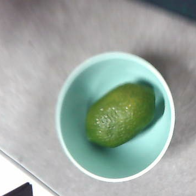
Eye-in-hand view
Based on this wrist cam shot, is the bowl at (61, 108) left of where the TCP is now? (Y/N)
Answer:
Y
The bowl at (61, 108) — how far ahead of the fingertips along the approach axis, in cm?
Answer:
About 15.1 centimetres along the axis.
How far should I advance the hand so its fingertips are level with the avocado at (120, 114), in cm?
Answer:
12.3 centimetres forward.
